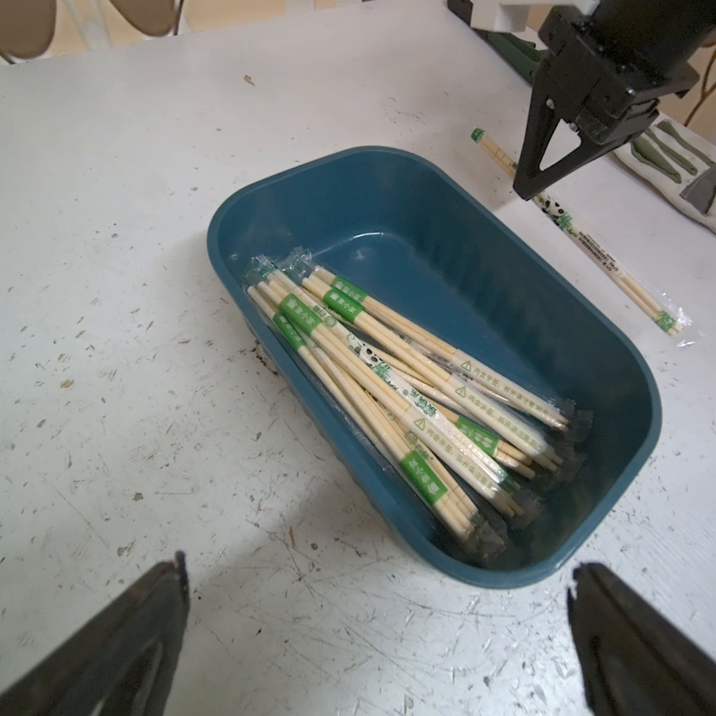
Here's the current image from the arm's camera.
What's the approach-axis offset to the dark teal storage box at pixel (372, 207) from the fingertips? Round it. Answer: 28 centimetres
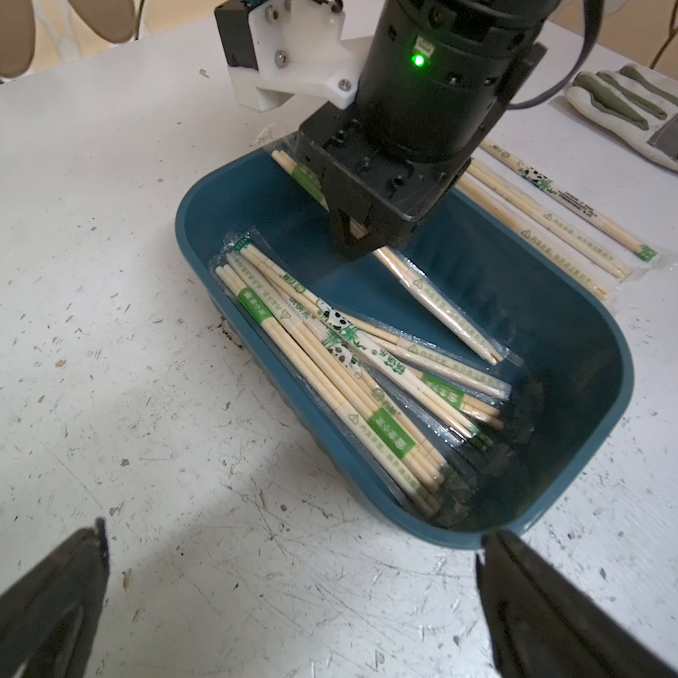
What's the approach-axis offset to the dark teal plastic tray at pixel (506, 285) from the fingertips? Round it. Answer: 17 centimetres
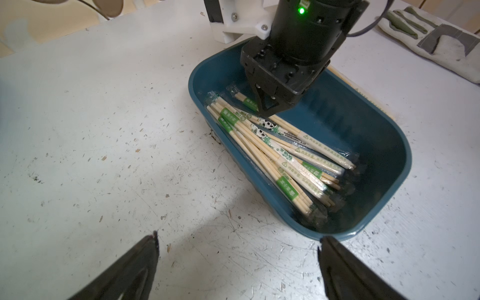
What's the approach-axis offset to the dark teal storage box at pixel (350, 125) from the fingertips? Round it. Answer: 15 centimetres
